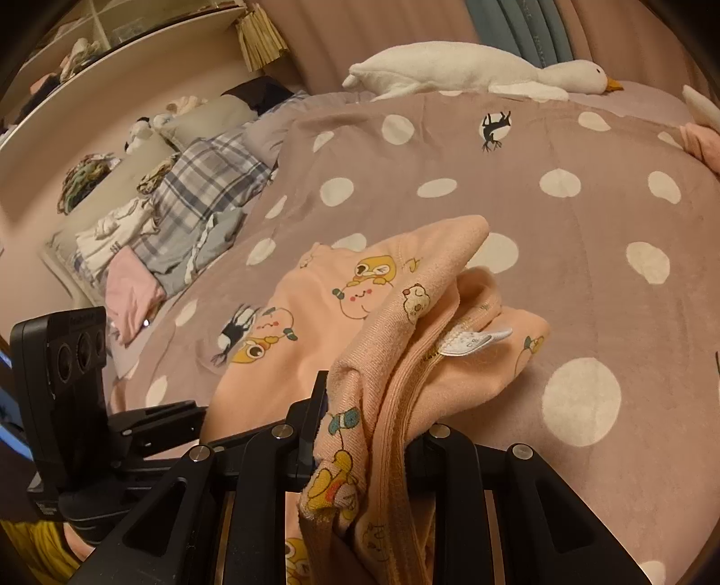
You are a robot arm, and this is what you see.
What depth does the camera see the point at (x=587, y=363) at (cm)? 15.6 centimetres.
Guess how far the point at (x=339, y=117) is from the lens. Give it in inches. 20.3 inches.
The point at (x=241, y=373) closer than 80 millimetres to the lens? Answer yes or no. No.
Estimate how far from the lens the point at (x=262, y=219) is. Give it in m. 0.609 metres.
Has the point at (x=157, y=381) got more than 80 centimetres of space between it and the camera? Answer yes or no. No.
